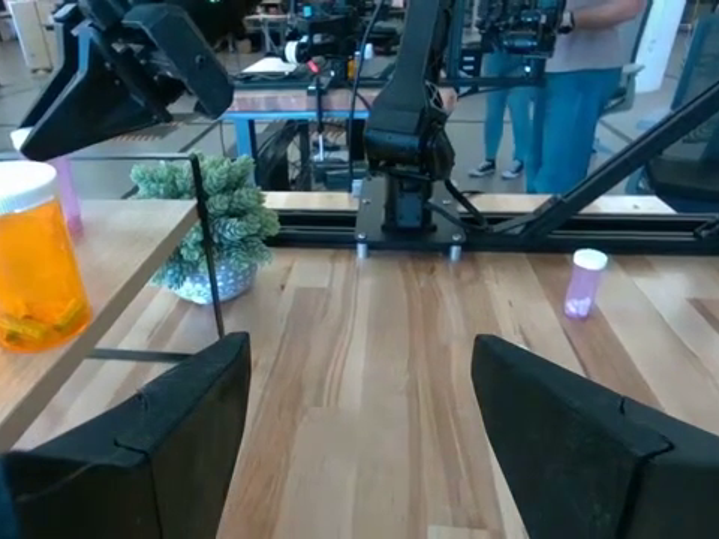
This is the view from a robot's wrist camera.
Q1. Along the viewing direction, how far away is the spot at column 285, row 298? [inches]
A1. Approx. 19.5 in.

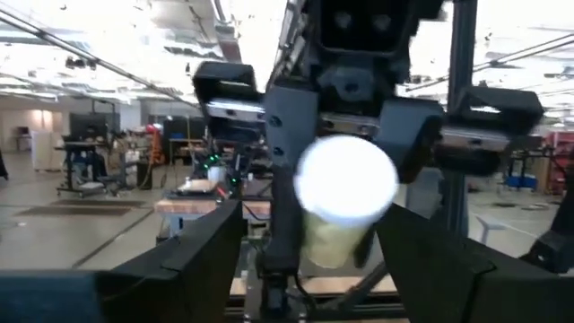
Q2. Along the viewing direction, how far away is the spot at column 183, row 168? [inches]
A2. Approx. 216.2 in.

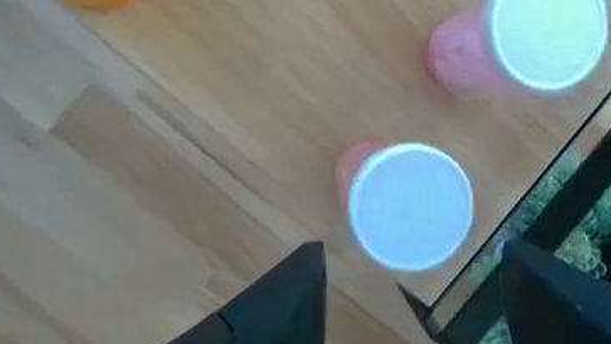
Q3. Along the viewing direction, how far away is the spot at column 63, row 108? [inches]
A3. Approx. 12.1 in.

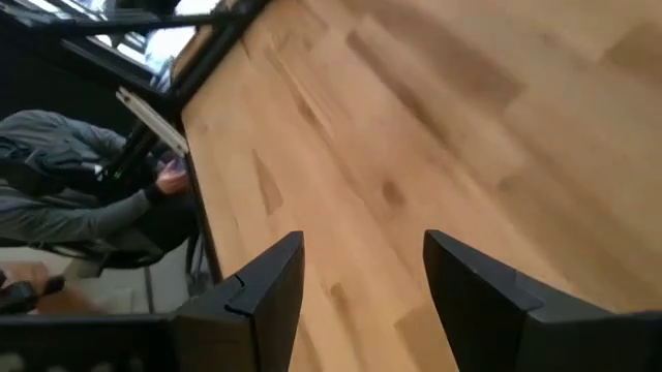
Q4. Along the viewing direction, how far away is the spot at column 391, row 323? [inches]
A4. Approx. 11.6 in.

